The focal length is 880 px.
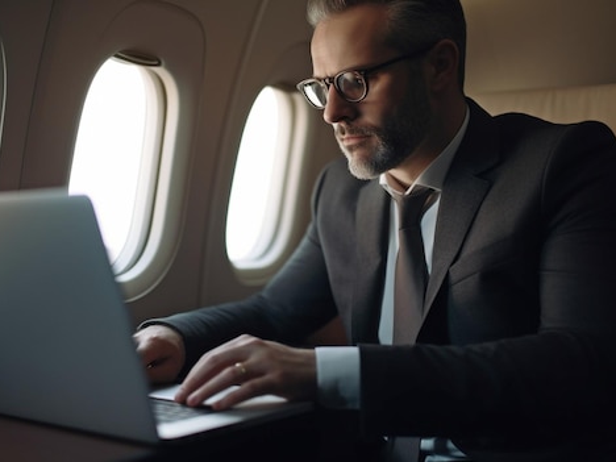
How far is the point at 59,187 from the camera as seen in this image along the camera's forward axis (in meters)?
2.01

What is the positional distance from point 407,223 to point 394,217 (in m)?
0.14

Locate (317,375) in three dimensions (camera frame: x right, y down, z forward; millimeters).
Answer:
(14, 207, 1252)

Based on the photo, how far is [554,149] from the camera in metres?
1.56

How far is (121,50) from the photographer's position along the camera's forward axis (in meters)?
2.13

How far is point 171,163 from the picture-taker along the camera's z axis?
8.06 feet

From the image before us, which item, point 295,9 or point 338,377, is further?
point 295,9

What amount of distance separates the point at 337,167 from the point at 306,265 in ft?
0.79

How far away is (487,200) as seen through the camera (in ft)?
5.25

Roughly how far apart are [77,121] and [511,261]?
1.07 metres

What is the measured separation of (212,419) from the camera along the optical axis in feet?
3.80

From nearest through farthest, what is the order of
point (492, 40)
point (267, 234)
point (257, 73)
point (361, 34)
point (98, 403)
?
point (98, 403)
point (361, 34)
point (492, 40)
point (257, 73)
point (267, 234)

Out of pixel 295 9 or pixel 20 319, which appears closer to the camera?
pixel 20 319

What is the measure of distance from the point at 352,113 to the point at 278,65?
3.14 ft

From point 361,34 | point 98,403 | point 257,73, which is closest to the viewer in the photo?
point 98,403

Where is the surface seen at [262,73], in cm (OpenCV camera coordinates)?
(-13, -46, 257)

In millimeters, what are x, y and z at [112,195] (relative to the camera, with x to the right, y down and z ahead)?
(-564, -103, 2505)

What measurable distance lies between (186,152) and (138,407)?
4.90 feet

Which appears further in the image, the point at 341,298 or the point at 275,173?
the point at 275,173

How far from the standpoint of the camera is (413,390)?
1.26m

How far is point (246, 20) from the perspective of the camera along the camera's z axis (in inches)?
95.8

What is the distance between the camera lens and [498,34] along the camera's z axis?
2121mm

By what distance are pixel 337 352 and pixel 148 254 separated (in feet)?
4.19
